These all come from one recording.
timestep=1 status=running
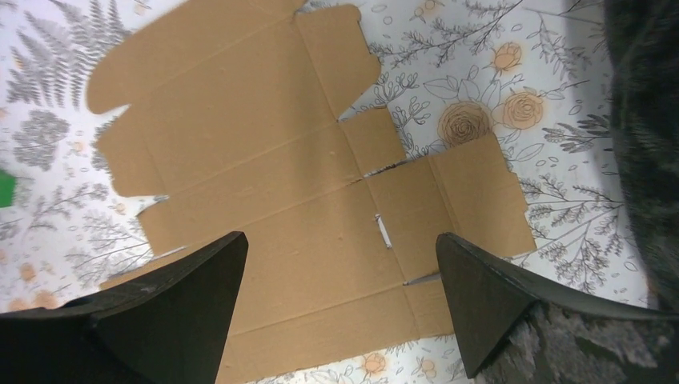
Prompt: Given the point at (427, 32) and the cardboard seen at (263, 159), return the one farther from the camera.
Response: cardboard seen at (263, 159)

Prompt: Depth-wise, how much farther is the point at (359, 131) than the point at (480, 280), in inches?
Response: 6.7

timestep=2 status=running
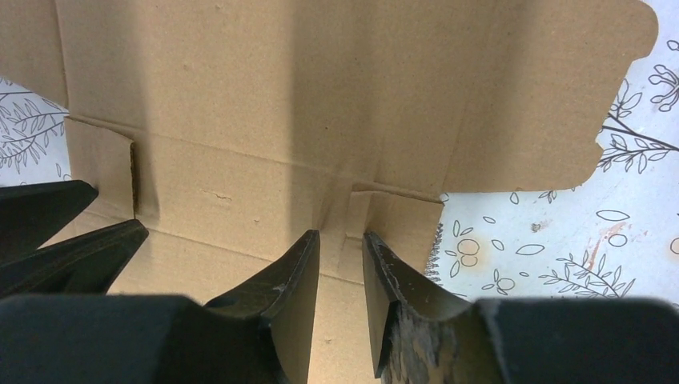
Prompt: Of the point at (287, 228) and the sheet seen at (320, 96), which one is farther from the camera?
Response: point at (287, 228)

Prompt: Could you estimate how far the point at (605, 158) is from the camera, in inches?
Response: 4.9

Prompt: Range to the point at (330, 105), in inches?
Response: 5.3

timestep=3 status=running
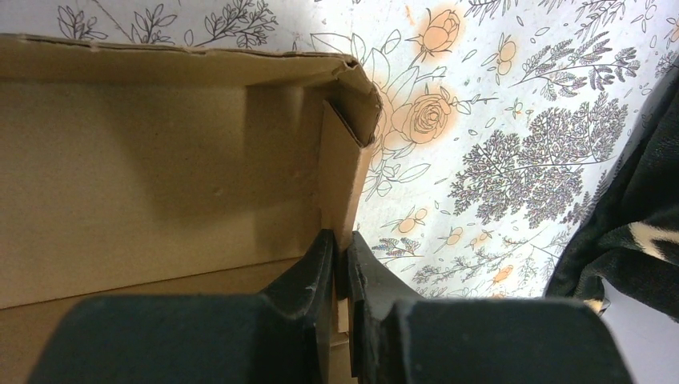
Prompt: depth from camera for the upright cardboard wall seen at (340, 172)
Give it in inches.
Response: 5.0

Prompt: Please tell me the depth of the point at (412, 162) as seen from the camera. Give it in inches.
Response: 7.3

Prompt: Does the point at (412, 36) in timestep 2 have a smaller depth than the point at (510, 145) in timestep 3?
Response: Yes.

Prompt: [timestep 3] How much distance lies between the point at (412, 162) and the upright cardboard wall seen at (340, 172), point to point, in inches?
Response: 2.8

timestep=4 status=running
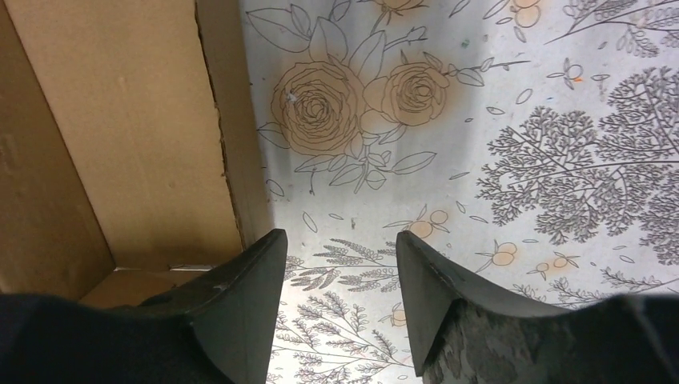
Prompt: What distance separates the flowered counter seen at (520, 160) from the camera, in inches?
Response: 6.1

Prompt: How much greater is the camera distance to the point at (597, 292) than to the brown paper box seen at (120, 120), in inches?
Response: 1.5

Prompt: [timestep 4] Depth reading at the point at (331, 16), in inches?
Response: 5.2

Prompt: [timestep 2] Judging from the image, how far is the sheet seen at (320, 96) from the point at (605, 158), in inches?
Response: 4.2

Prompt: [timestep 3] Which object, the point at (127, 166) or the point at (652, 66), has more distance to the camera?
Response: point at (652, 66)

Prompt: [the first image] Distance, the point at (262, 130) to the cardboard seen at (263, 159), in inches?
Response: 0.9

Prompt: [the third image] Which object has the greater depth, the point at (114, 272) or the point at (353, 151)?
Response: point at (114, 272)

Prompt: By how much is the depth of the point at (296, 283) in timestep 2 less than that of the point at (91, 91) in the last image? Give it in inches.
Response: 2.3

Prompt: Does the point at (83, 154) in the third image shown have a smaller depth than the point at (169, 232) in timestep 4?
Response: Yes.

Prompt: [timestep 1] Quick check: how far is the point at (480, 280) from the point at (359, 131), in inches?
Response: 7.4

